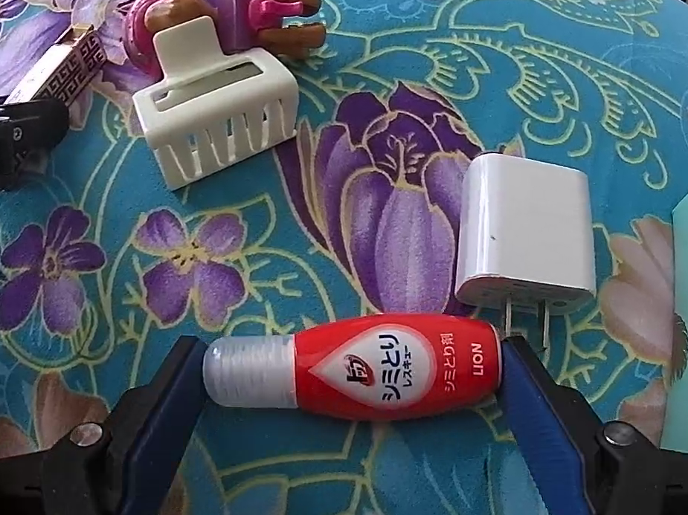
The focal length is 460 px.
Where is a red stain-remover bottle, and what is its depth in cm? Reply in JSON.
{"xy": [388, 364], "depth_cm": 10.5}
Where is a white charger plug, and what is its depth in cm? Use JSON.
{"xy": [525, 240], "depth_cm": 12.3}
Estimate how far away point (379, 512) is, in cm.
10.5
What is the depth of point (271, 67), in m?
0.14
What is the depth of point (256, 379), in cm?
10.5
